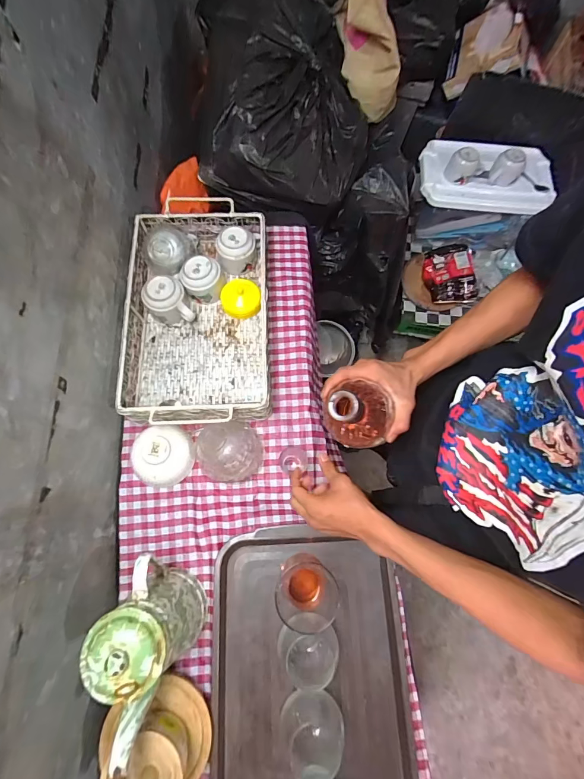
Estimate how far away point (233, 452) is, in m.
0.585
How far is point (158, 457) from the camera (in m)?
0.591
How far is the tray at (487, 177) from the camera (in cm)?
105.3
